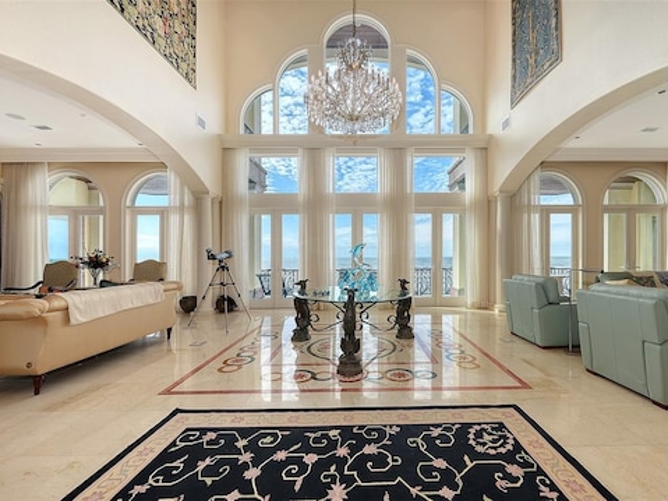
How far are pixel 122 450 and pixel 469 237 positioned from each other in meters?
6.78

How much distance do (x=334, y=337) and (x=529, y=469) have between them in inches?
132

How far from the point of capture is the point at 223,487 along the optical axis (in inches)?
72.0

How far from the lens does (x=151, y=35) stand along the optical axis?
5.31m

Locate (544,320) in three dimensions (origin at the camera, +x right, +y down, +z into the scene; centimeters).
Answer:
(257, 85, 414)

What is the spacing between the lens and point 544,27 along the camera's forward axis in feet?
16.6

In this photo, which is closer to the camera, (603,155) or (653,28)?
(653,28)

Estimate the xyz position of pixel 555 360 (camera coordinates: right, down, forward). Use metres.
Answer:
(2.43, 1.20, 3.70)

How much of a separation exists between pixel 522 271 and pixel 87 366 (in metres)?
7.16

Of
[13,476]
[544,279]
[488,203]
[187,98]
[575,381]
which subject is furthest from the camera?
[488,203]

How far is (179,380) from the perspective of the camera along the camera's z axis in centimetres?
348

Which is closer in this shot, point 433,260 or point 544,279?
point 544,279

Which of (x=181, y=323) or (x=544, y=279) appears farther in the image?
(x=181, y=323)

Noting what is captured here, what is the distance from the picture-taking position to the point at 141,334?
4.42 meters

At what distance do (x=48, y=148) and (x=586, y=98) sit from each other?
9.82 meters

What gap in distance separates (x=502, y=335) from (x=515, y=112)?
391 cm

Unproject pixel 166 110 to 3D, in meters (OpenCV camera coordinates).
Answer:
(-2.48, -2.10, 5.65)

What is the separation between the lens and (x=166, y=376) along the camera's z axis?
11.9 feet

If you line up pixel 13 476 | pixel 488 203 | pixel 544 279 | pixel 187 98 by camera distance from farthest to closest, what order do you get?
pixel 488 203, pixel 187 98, pixel 544 279, pixel 13 476

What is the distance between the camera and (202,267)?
299 inches

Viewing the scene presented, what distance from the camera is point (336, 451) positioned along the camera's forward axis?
2.11 metres

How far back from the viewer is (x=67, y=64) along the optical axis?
12.9 feet

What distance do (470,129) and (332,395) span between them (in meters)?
6.73
